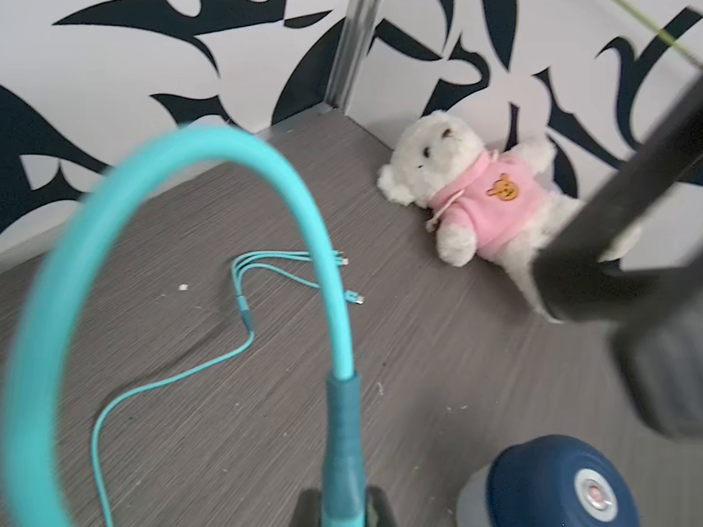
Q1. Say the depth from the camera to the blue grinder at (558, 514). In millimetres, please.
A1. 260

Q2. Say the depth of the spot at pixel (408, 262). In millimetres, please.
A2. 524

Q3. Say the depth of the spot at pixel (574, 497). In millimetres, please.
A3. 264

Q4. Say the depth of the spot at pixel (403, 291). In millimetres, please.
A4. 492

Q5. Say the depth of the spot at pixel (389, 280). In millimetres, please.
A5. 496

